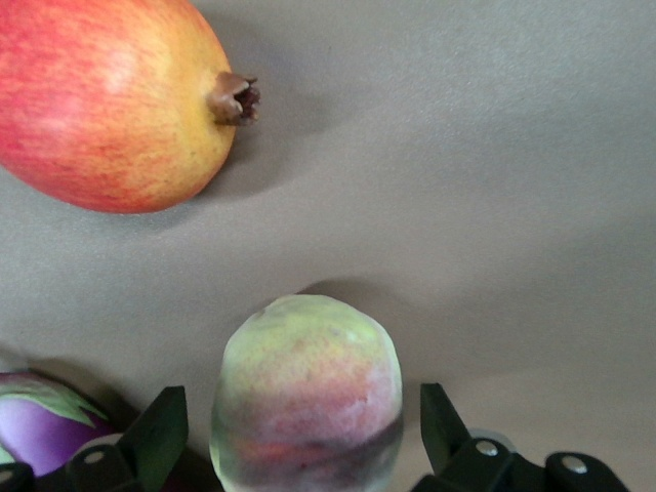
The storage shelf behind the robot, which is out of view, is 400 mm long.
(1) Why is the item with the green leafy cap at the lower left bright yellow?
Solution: It is purple, not yellow.
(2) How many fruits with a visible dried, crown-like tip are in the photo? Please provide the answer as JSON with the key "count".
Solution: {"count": 1}
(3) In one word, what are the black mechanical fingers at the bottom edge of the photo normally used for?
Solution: Grasping
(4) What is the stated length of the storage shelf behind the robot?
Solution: 400 mm
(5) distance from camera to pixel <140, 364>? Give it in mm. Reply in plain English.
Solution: It's about 180 millimetres away.
